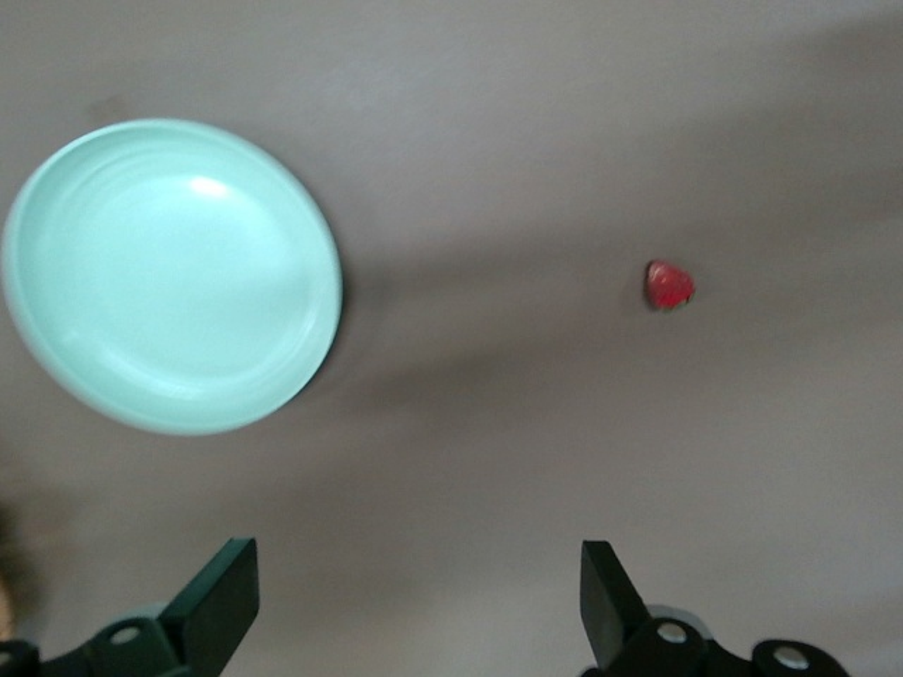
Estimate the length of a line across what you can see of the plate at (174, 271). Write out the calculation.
True size ~ 20.2 cm
Edge pixels: (172, 120), (172, 432)
Size in pixels = 432 - 120 = 312 px
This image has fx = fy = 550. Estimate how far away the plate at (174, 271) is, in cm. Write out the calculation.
Depth = focal length * true size / size in pixels = 550 * 20.2 / 312 = 35.6 cm
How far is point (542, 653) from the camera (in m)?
0.483
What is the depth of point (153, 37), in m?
0.326
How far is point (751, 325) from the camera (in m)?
0.418
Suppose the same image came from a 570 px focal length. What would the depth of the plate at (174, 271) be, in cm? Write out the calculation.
Depth = focal length * true size / size in pixels = 570 * 20.2 / 312 = 36.9 cm
